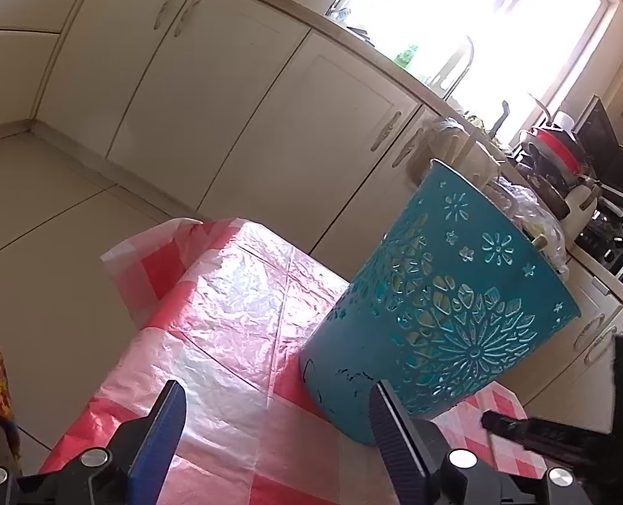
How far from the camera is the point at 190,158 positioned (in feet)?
3.406

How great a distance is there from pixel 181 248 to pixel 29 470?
16.34 inches

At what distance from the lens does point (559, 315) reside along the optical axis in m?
0.154

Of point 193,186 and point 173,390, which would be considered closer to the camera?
point 173,390

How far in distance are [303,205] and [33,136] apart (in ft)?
3.342

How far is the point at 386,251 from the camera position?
0.678ft

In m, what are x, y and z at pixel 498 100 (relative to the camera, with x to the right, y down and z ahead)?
(0.905, -0.747, 1.463)

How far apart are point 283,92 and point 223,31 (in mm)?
261

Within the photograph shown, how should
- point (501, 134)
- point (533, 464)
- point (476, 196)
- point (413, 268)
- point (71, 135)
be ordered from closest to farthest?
point (476, 196)
point (413, 268)
point (533, 464)
point (71, 135)
point (501, 134)

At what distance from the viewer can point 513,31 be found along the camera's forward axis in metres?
1.329

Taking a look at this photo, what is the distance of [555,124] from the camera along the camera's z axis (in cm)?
125.5

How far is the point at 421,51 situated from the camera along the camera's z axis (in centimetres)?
139.3

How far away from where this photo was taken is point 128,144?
1018 millimetres

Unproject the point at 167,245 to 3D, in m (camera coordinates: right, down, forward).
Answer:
(-0.160, -0.010, 0.382)

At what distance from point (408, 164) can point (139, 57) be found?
86.8 centimetres

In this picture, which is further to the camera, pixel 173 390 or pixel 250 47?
pixel 250 47

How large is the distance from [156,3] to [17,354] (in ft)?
3.317

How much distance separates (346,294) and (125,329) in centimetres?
62.3

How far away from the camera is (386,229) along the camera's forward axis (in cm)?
109.0

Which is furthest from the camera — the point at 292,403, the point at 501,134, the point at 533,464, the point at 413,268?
the point at 501,134

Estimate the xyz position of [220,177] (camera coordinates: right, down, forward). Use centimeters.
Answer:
(-27.1, -23.2, 106.1)

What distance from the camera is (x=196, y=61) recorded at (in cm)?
91.1

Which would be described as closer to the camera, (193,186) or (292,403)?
(292,403)
